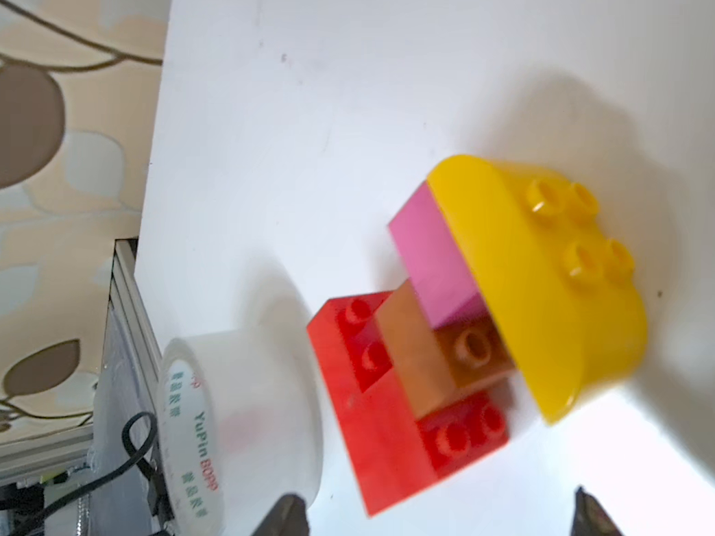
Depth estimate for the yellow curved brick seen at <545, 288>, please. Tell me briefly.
Its depth is about 8.6 cm.

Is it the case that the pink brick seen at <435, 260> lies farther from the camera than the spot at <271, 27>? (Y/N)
N

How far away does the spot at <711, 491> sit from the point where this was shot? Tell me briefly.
8.7 cm from the camera.

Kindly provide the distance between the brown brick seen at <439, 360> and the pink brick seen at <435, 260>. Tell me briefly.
About 2.3 cm.

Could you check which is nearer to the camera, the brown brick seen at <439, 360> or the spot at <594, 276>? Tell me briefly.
Pretty sure it's the spot at <594, 276>.

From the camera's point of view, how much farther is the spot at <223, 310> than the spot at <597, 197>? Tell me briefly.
by 18.3 cm

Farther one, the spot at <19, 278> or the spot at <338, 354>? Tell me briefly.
The spot at <19, 278> is farther.

